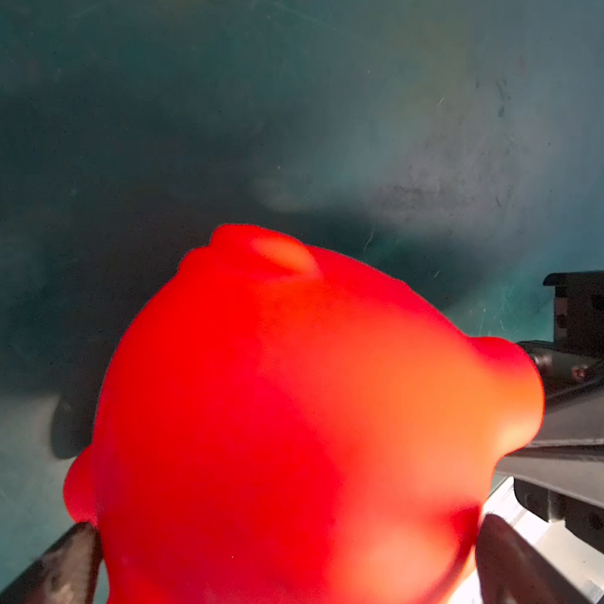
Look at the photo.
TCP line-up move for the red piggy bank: right by 0 inches, then up by 1 inch
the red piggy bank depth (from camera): 3 inches
